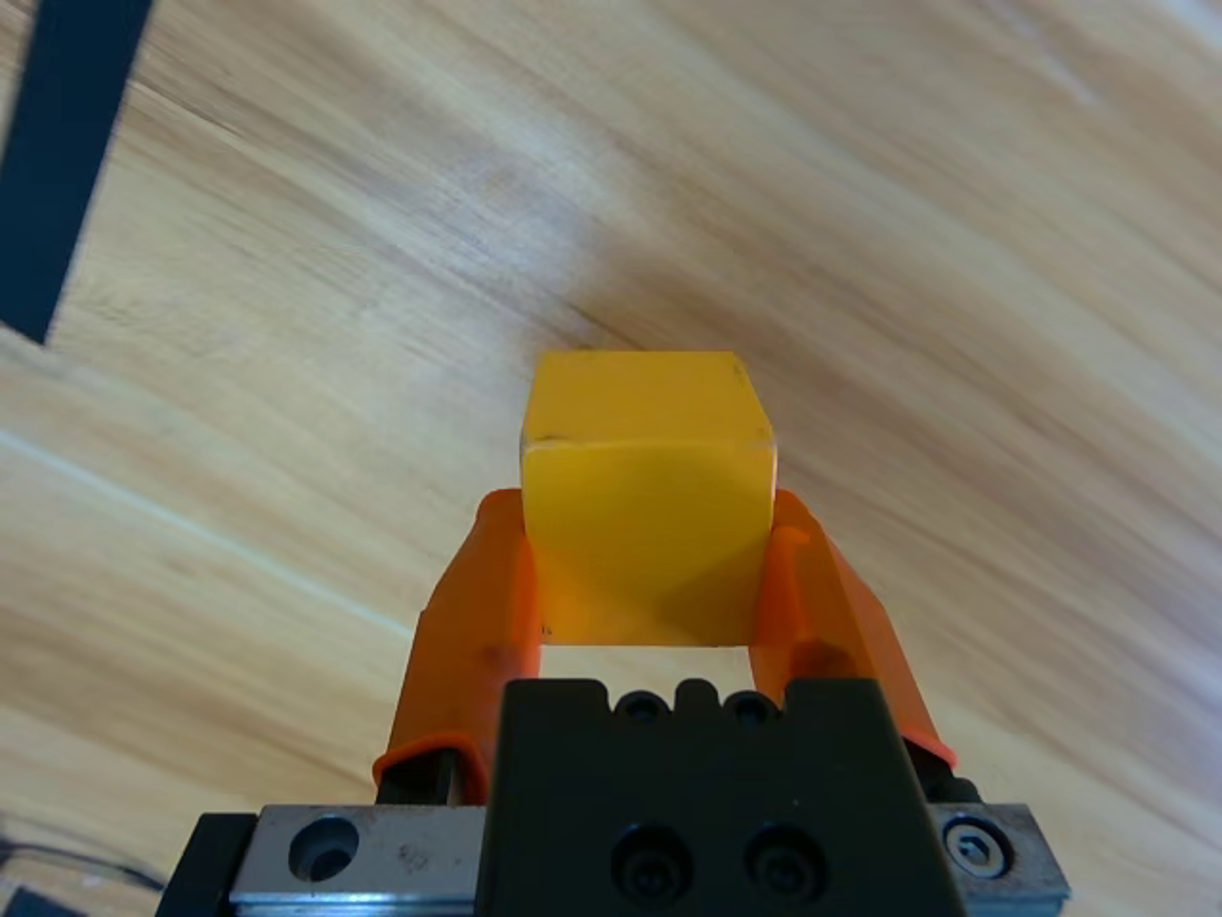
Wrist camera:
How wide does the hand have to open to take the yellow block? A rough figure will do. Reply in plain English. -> Edge to edge, the yellow block spans 4 cm.
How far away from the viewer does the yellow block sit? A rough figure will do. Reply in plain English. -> The distance between the lens and the yellow block is 12 cm.
